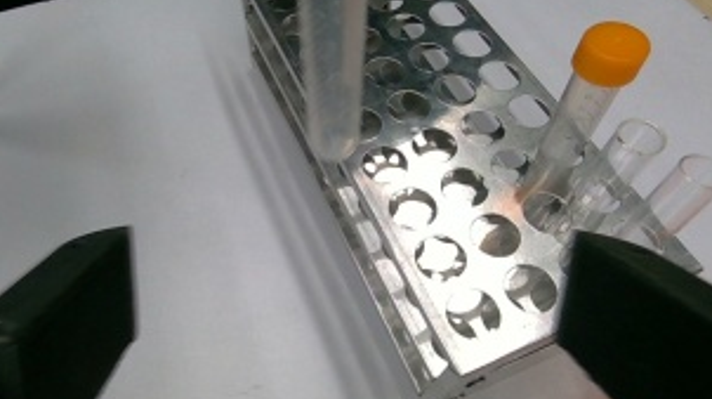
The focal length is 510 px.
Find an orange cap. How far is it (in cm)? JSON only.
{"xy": [611, 53], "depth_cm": 16.6}
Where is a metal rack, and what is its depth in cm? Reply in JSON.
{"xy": [458, 265], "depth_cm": 19.0}
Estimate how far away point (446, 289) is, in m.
0.184
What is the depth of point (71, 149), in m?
0.318
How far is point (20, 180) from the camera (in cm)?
30.8
